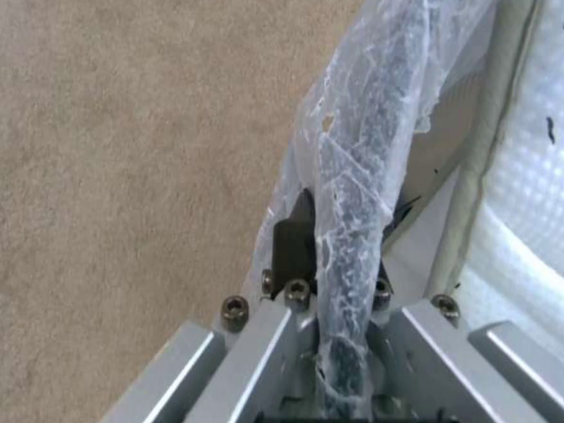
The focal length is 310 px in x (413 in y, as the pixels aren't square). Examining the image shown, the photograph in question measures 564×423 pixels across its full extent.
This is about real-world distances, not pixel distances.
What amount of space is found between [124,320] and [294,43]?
1.309 ft

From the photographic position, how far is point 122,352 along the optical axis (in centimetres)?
36.3

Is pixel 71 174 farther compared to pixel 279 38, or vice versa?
pixel 279 38

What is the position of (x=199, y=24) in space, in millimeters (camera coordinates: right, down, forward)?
(-131, -223, 498)

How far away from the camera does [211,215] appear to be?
1.387ft

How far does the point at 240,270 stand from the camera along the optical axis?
409mm

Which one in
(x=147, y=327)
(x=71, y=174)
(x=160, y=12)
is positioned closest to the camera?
(x=147, y=327)

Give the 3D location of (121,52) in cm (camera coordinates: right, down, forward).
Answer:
(-23.6, -17.5, 46.2)

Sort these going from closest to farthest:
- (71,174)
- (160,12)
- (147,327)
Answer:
(147,327) → (71,174) → (160,12)

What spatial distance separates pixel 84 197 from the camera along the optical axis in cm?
40.0

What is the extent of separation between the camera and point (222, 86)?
47.6 cm

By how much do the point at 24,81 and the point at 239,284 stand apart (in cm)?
36.0

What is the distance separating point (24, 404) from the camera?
1.098 ft

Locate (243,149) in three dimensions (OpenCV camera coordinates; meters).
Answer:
(-0.055, -0.067, 0.455)

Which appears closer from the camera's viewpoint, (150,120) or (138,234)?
(138,234)

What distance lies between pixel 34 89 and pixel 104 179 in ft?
0.461

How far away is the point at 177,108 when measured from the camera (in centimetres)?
45.5

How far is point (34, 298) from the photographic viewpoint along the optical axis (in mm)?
362

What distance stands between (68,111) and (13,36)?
119 millimetres

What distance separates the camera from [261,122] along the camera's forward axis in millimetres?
471

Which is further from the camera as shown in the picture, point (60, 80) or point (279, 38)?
point (279, 38)

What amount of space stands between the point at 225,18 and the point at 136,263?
0.320m

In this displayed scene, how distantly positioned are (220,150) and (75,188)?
0.187 m
